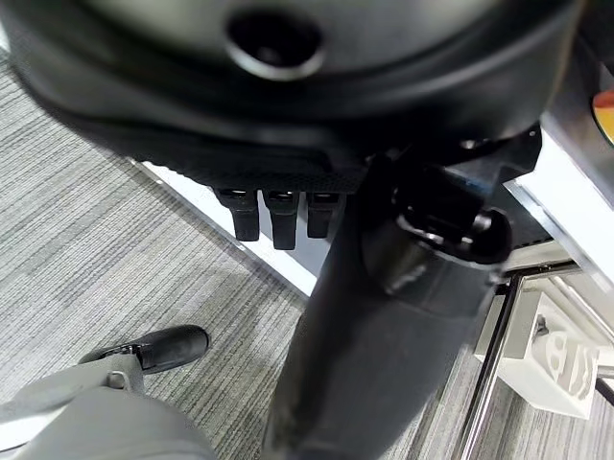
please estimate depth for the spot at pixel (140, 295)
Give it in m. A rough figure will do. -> 0.57
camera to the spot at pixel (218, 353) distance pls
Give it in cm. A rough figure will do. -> 60
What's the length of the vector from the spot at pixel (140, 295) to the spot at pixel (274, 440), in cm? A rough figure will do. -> 58
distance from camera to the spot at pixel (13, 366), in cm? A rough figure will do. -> 48
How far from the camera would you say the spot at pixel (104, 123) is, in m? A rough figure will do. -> 0.06
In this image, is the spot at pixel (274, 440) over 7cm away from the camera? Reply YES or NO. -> YES
